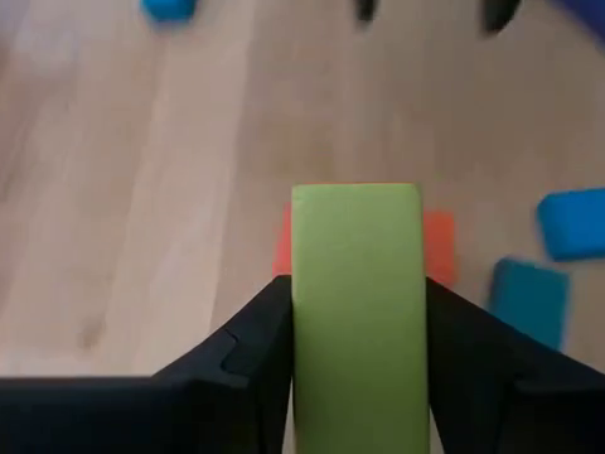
**What distance is the spot at pixel 390,324 from the camera at?**
3.4 inches.

**Tell me if the spot at pixel 469,86 is beyond 3.5 inches from the camera. Return a boolean.**
True

**Can you measure the spot at pixel 420,323 to the spot at pixel 69,356?**
5.9 inches.

**Say which is more distant from the camera: the spot at pixel 223,249 or the spot at pixel 420,323.**
The spot at pixel 223,249.

